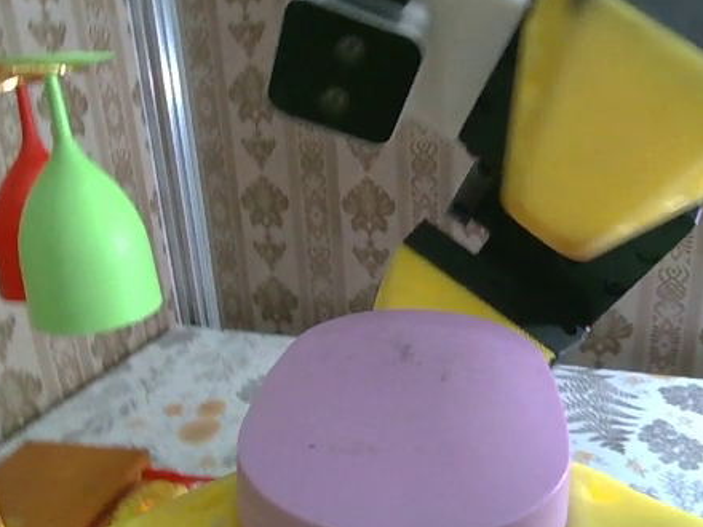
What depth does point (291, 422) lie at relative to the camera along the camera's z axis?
7.1cm

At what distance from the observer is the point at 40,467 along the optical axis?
0.540 meters

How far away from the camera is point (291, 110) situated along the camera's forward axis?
0.628ft

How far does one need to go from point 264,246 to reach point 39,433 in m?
0.343

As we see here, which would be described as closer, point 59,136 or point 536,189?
point 536,189

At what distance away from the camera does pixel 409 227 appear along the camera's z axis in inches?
29.72

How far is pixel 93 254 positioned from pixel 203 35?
18.30 inches

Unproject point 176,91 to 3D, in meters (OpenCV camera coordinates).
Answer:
(-0.216, -0.213, 0.793)

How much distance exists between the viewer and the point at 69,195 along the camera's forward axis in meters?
0.395

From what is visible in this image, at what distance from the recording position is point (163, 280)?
842 mm

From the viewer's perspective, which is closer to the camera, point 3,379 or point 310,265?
point 3,379

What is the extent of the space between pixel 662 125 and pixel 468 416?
54mm

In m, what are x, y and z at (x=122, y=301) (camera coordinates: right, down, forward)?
(-0.147, 0.024, 0.412)

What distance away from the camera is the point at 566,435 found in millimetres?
69

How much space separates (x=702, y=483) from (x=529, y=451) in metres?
0.514

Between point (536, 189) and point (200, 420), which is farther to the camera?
point (200, 420)

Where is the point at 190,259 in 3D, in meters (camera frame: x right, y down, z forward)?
(-0.213, -0.005, 0.850)

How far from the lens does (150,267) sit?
1.439 feet

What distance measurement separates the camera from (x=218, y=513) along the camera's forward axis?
7.5 cm

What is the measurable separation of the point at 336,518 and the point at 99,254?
375 millimetres

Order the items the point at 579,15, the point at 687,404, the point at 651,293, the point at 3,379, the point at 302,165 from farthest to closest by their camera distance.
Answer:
the point at 302,165 → the point at 651,293 → the point at 3,379 → the point at 687,404 → the point at 579,15

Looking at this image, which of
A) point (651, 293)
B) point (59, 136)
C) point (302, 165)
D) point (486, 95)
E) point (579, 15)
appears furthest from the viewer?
point (302, 165)

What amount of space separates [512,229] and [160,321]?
0.720m
